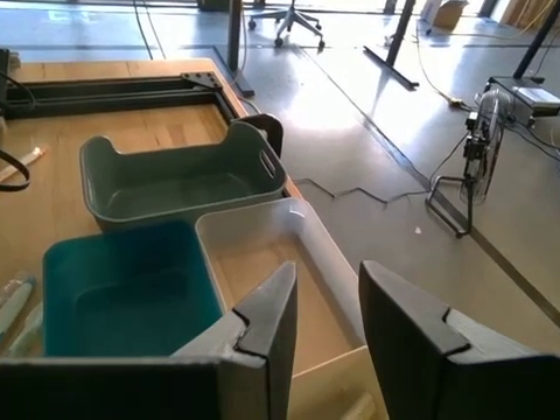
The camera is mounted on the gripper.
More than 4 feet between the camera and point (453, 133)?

yep

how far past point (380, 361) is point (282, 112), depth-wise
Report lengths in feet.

about 7.7 feet

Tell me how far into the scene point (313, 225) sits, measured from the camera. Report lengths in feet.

about 1.3 feet

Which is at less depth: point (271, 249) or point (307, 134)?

point (271, 249)

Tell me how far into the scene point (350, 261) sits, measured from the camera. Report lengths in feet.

about 5.3 feet

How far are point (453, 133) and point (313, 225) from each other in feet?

about 8.2 feet

